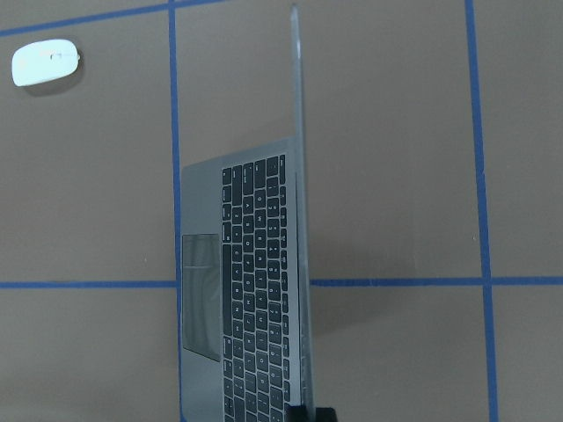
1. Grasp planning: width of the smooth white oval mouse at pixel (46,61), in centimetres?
6.2 cm
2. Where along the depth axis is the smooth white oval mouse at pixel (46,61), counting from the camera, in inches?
24.0 in
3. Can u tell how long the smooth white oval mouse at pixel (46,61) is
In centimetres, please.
10.7 cm
